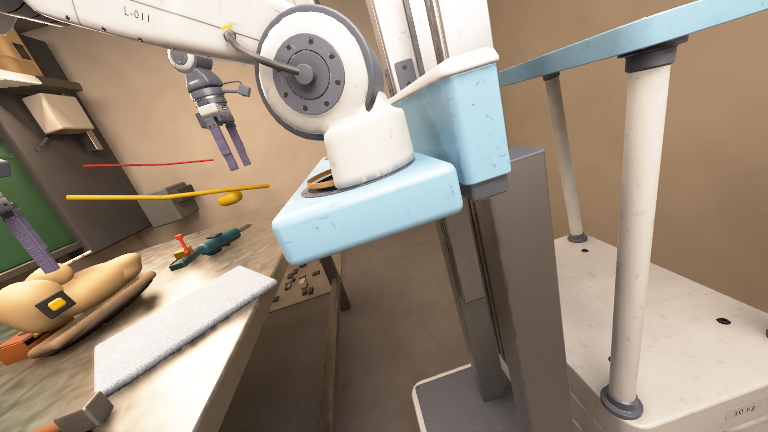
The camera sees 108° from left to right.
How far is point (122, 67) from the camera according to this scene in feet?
7.770

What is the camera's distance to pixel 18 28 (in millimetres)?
2155

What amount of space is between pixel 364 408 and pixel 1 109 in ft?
9.416

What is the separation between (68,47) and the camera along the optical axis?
228.2 cm

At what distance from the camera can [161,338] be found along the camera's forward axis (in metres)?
0.599

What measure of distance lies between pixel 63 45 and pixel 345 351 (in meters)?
3.290

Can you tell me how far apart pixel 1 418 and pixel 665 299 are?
4.378ft

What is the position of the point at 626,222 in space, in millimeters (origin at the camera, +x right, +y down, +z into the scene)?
(292, 8, 337)

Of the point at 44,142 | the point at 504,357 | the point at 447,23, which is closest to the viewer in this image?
the point at 447,23

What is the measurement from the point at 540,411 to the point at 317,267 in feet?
7.744

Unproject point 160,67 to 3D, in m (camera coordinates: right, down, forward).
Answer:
(-1.921, -1.276, 2.403)

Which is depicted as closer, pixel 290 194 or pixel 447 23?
pixel 447 23

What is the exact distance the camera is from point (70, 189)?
2.050 m

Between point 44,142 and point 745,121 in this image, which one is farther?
point 44,142

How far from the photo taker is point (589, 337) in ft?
1.824

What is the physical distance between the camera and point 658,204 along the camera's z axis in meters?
1.151

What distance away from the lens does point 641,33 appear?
0.841ft

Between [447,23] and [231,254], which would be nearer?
[447,23]

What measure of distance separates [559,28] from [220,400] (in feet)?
6.095

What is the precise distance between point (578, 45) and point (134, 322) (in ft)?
3.639

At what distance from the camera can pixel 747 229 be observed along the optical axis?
0.899 m

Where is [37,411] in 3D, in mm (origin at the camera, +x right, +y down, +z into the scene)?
(-644, 363, 520)

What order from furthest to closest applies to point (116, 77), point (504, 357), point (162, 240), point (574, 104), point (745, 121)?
point (162, 240), point (116, 77), point (574, 104), point (745, 121), point (504, 357)
